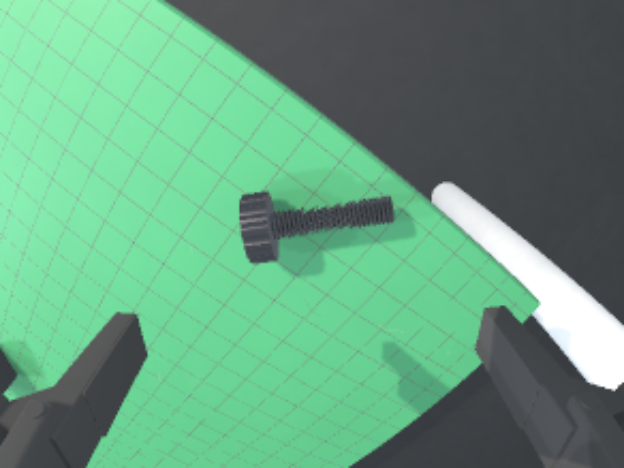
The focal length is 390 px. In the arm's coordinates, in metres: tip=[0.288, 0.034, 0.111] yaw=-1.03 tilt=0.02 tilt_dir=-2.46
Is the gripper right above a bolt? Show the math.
Bolt: pixel (300, 221)
Where the gripper would land: (307, 195)
Offset right in the image ~ -0.004 m
Offset up in the image ~ -0.007 m
Image right, in the arm's axes = (cos(yaw), sin(yaw)) = (cos(-1.03), sin(-1.03)) = (0.515, -0.857)
Image up, in the arm's axes = (-sin(yaw), cos(yaw)) = (0.857, 0.515)
Move = offset right * image right + offset up * image up = -0.004 * (0.515, -0.857) + (-0.007) * (0.857, 0.515) = (-0.008, 0.000) m
Target = tip + move = (0.288, 0.034) + (-0.008, 0.000) = (0.280, 0.034) m
Length of the move = sqrt((-0.008)**2 + 0.000**2) = 0.008 m
Lined up (within 0.02 m)? 0.008 < 0.02, so yes
